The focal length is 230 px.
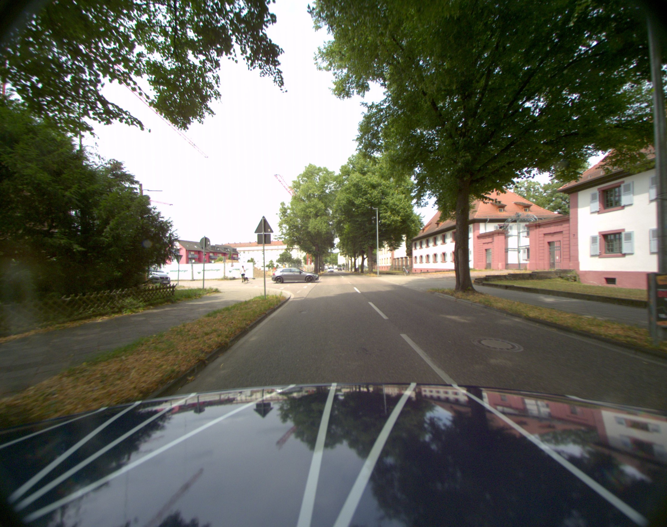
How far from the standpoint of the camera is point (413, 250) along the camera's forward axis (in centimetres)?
5228

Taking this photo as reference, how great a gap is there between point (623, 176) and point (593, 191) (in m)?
1.70

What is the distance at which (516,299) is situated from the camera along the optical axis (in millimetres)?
8968

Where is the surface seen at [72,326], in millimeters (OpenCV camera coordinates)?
(-6439, 1483, 5754)

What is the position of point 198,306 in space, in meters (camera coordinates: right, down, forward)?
(-5.41, 1.60, 9.28)

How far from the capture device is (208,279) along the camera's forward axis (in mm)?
27486

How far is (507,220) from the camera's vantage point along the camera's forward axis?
25.2 meters

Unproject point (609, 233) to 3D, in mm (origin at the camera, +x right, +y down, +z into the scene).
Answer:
(18082, -2168, 15415)

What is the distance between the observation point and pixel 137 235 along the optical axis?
8.23 metres

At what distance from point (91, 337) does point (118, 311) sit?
2061 mm

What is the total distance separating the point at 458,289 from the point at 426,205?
7.79m

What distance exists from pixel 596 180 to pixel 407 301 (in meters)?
17.7

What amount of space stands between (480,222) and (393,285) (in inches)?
816

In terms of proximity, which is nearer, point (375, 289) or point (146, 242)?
point (146, 242)

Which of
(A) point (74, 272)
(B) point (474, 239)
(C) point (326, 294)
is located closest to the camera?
(A) point (74, 272)

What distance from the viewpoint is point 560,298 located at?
896cm

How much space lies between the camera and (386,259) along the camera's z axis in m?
77.1

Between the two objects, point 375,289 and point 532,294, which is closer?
point 532,294

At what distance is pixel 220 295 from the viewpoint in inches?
499

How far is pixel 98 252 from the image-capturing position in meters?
7.18

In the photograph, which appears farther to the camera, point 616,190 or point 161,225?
point 616,190

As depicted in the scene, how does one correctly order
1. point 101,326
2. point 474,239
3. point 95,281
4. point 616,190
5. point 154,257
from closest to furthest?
point 101,326 < point 95,281 < point 154,257 < point 616,190 < point 474,239

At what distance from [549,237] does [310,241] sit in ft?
96.8
